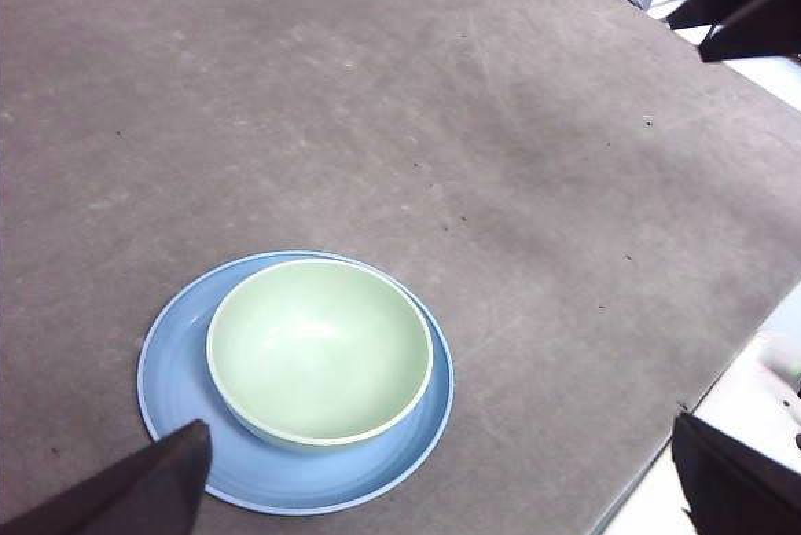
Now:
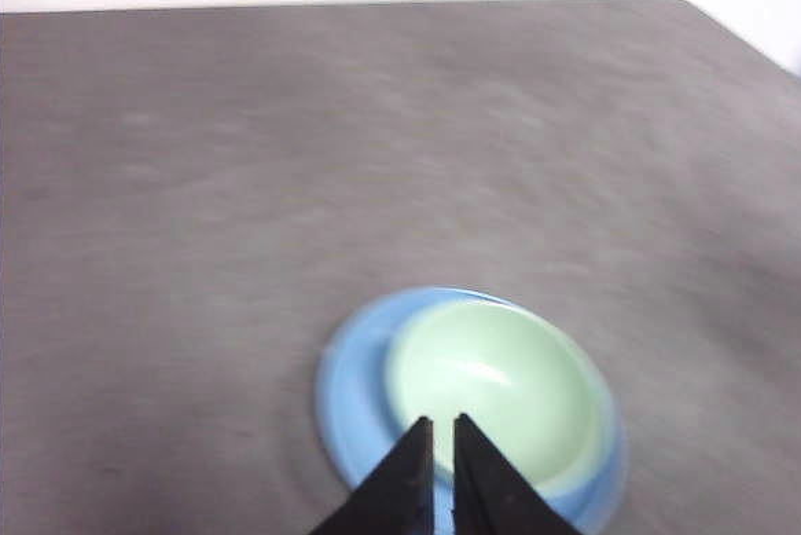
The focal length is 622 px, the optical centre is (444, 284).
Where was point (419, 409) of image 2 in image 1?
[249, 380]
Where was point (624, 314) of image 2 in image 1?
[455, 247]
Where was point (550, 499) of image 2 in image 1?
[391, 439]
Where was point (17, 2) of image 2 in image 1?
out of view
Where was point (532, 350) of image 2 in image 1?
[359, 299]
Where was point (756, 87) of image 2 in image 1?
[570, 1]
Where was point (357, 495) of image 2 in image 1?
on the gripper
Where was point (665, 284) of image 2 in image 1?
[493, 210]
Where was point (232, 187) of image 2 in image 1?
[15, 183]
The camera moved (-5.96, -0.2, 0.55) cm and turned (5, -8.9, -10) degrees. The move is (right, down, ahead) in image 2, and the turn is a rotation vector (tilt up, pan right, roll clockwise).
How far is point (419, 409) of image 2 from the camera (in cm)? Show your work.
In image 1: (249, 380)
Lens distortion: small
Without the rotation = (249, 380) rotated by (-5, 8.9, 10) degrees = (331, 405)
Shift in x = 331 - 419 = -88 px
Pixels from centre = 331 - 444 = -113 px
Depth = (focal length × move right - pixels from centre × move ahead) / shift = (622 × (-5.96) - (-113) × 0.55) / (-88) = (-3707.12 - (-62.15)) / (-88) = -3644.97 / (-88) = 41.4 cm
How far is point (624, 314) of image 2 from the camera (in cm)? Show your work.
In image 1: (455, 247)
Lens distortion: small
Without the rotation = (455, 247) rotated by (-5, 8.9, 10) degrees = (554, 312)
Shift in x = 554 - 624 = -70 px
Pixels from centre = 554 - 444 = 110 px
Depth = (focal length × move right - pixels from centre × move ahead) / shift = (622 × (-5.96) - 110 × 0.55) / (-70) = (-3707.12 - 60.5) / (-70) = -3767.62 / (-70) = 53.8 cm
